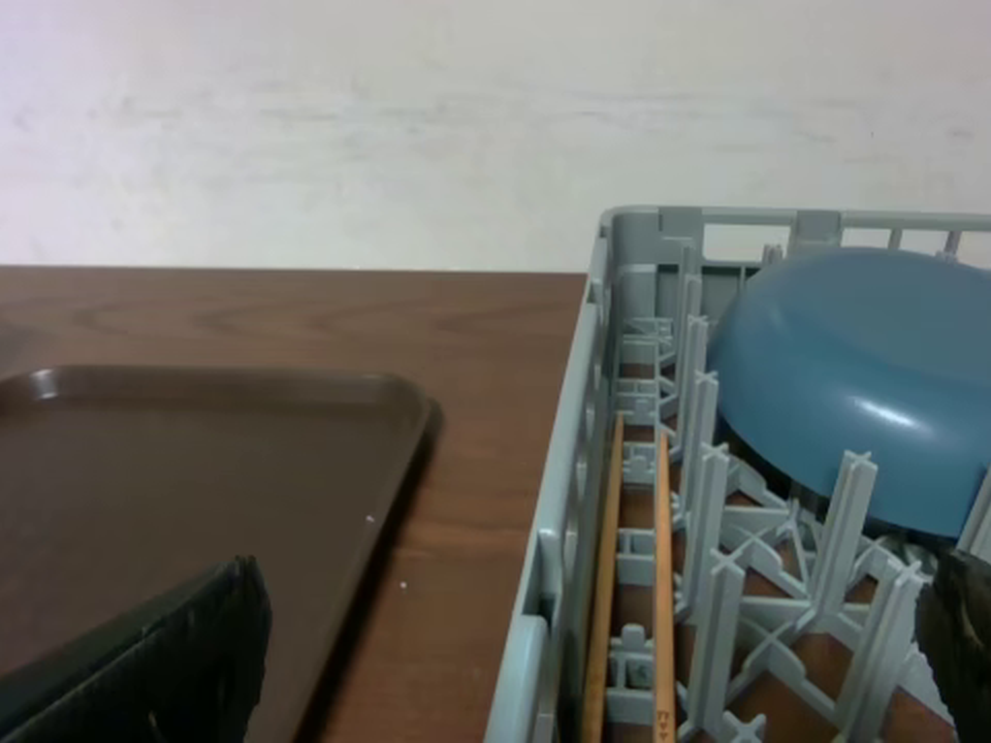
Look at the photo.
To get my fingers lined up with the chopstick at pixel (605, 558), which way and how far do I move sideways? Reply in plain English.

It's 0.9 cm to the right.

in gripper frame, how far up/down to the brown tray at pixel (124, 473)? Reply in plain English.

It's 13.7 cm down in the gripper's frame.

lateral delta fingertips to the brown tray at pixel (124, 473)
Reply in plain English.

I'd say 25.9 cm to the left.

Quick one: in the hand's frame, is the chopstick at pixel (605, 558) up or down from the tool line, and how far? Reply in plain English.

For the arm to point straight at the chopstick at pixel (605, 558), its up/down shift in gripper coordinates is 12.8 cm down.

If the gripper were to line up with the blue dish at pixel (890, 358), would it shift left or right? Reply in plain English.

I'm going with right.

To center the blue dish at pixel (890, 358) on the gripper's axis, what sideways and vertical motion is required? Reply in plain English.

Move the gripper 12.7 cm to the right and 4.1 cm down.

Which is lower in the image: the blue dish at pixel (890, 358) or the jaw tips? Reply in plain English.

In the image, the jaw tips appear lower than the blue dish at pixel (890, 358).

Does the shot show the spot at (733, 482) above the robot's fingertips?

Yes.

